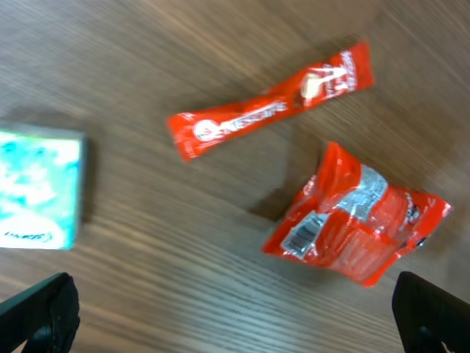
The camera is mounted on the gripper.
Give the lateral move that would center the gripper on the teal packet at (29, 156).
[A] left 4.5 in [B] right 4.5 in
A
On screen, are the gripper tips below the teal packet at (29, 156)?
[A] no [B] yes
B
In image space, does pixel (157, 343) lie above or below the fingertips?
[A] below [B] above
A
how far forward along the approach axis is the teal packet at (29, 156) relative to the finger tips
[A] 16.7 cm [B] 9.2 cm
B
